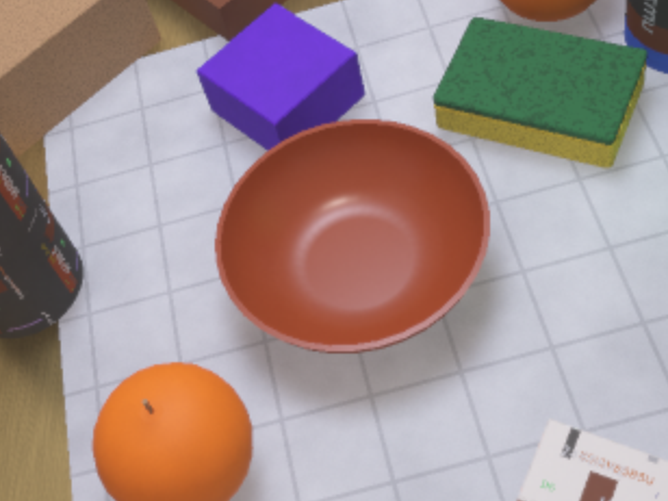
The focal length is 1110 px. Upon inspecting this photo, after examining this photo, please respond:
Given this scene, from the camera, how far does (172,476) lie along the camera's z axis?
46.4 cm

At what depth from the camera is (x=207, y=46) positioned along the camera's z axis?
67.7 centimetres

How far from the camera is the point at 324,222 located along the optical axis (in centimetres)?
58.6

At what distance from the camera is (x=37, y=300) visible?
21.94 inches

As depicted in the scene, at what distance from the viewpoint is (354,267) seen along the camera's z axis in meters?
0.57

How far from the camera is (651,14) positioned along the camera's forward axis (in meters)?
0.58

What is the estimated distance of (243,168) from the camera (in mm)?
620
